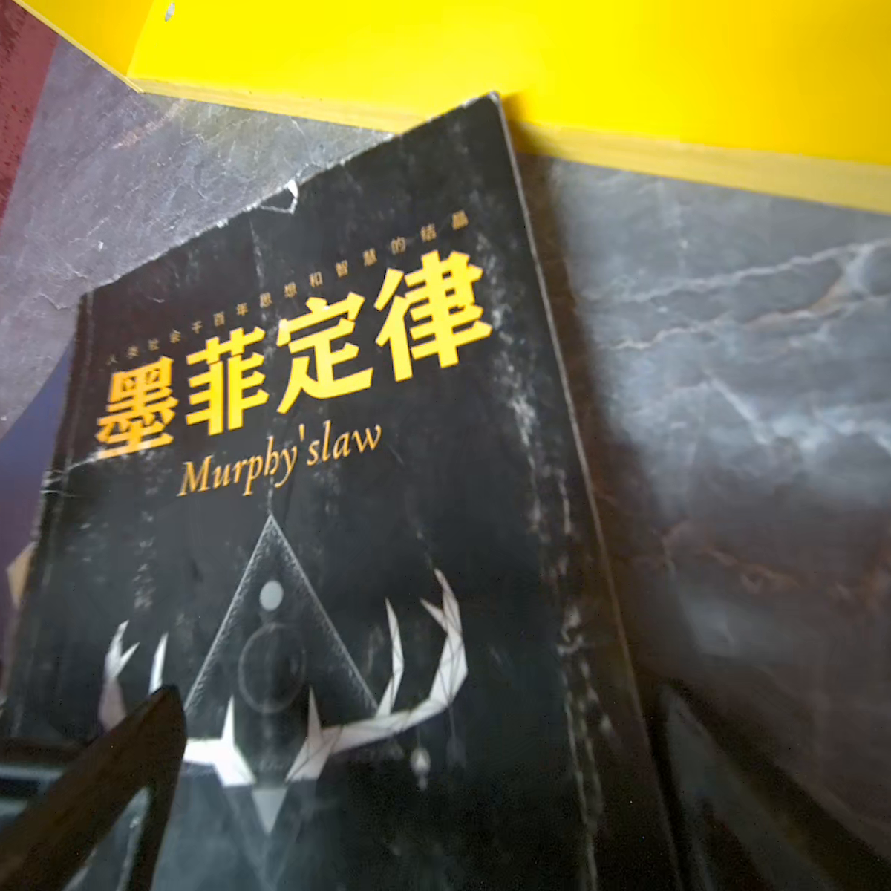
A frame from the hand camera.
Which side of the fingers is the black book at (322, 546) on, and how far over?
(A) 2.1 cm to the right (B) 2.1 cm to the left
(B)
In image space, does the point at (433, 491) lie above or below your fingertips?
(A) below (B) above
(B)
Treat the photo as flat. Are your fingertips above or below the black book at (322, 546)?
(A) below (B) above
(A)
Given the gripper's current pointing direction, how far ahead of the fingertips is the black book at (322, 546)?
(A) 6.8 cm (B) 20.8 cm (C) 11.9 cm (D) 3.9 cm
(D)
